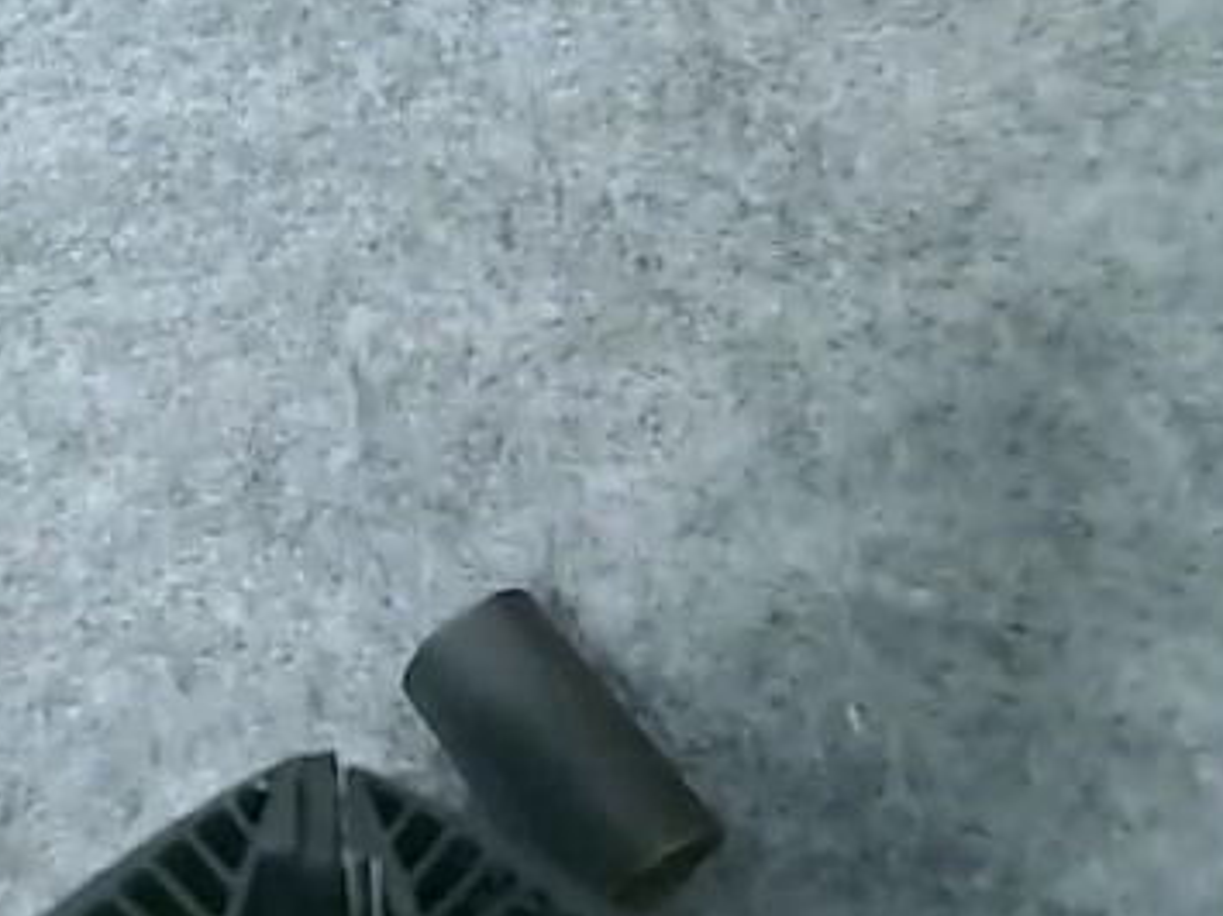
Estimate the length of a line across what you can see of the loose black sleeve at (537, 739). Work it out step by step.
True size: about 3.6 cm
Endpoints: (442, 624), (666, 895)
Size in pixels = sqrt((666 - 442)^2 + (895 - 624)^2) = 352 px
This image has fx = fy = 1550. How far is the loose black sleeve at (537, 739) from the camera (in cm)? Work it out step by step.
Depth = focal length * true size / size in pixels = 1550 * 3.6 / 352 = 15.9 cm
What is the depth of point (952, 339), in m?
0.189
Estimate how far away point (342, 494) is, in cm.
19.2
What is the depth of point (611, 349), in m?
0.194
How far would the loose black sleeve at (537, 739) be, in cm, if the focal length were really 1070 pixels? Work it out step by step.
Depth = focal length * true size / size in pixels = 1070 * 3.6 / 352 = 10.9 cm
